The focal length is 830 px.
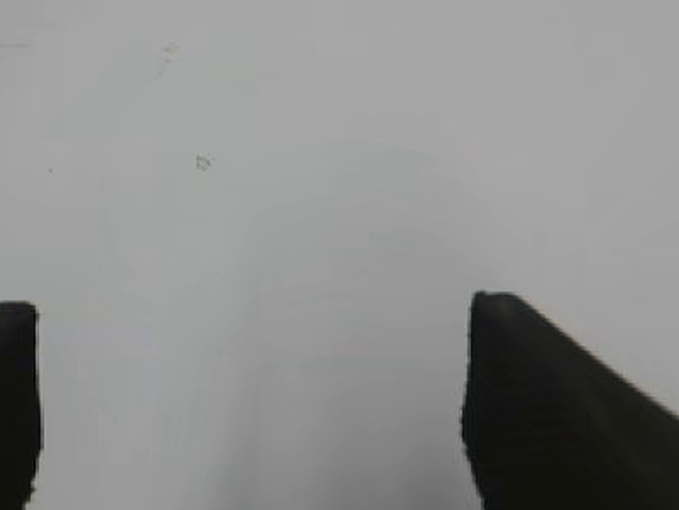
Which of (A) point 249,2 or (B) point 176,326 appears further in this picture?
(A) point 249,2

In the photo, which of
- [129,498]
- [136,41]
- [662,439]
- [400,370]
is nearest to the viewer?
[662,439]

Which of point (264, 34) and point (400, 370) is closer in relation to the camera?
point (400, 370)

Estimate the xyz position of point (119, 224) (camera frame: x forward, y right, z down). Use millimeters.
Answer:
(389, -105, -14)

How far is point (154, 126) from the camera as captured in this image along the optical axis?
422mm

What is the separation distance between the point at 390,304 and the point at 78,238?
0.487ft

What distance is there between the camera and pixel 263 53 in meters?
0.46

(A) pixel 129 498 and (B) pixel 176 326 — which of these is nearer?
(A) pixel 129 498

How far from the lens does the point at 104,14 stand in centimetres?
46.2

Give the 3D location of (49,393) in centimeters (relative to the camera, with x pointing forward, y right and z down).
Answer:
(34.5, -12.1, 5.8)

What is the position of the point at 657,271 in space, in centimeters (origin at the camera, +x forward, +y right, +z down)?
(40.0, 14.5, 0.7)

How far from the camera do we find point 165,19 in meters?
0.46

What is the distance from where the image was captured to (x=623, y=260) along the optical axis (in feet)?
1.32

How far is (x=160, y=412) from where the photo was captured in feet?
1.13

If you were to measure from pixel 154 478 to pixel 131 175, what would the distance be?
15.0cm

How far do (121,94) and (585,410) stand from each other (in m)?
0.38

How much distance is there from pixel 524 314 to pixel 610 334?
285mm

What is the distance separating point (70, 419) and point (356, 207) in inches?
6.42

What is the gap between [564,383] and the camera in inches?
3.75

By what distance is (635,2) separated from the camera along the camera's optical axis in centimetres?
49.8

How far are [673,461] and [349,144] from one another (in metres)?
0.35

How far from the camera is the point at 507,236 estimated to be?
15.90 inches

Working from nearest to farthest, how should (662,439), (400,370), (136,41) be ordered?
(662,439), (400,370), (136,41)
